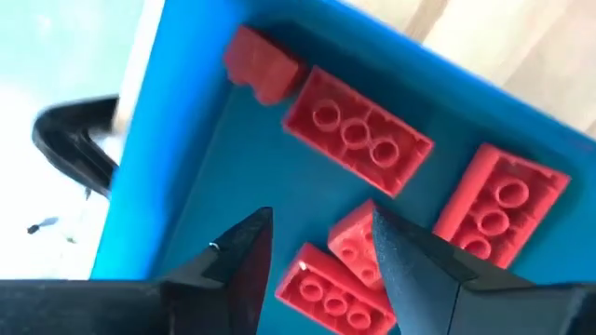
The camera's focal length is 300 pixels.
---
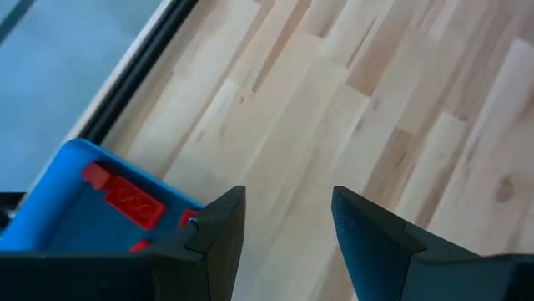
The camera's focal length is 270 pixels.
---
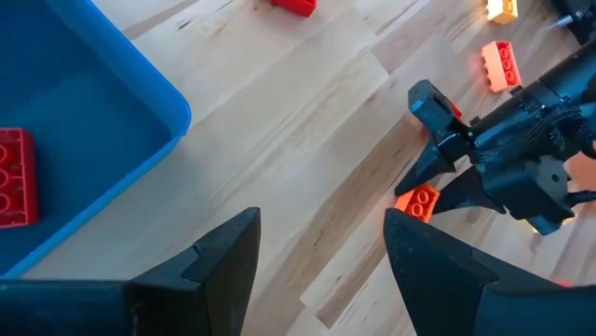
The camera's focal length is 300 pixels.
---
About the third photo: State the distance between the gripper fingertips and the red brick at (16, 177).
about 219mm
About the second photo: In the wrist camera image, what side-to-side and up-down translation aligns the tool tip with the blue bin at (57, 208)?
left: 257mm; down: 112mm
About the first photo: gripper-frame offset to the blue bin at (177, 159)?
left: 78mm; up: 5mm; forward: 60mm
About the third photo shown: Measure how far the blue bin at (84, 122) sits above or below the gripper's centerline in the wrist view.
up: 11mm
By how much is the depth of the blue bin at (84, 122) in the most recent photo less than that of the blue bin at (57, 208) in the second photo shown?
77mm
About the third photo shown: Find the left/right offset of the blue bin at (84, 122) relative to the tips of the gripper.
left: 180mm
